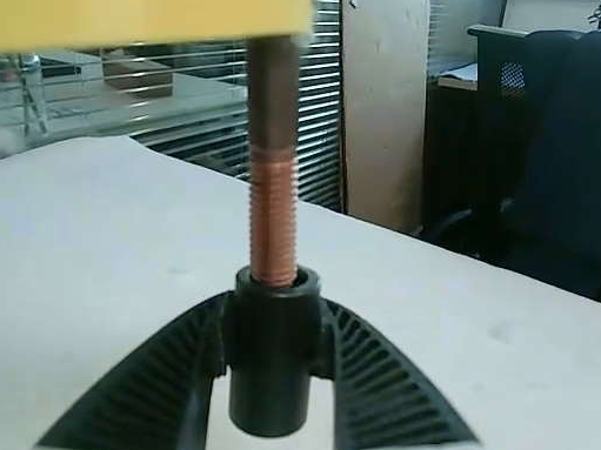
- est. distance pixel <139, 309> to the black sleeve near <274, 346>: 30.1 centimeters.
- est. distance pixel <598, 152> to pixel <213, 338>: 61.8 centimeters.
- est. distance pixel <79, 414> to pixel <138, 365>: 1.5 centimeters.
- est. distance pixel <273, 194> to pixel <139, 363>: 4.5 centimeters.
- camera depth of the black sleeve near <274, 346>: 12.2 centimeters.
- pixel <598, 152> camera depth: 60.9 centimeters.
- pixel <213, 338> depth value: 11.4 centimeters.
